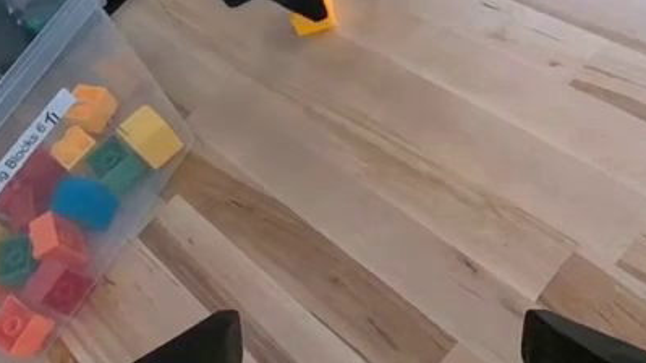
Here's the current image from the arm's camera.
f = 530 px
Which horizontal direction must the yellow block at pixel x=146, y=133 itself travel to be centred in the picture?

right

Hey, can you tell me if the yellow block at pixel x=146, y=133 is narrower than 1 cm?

no

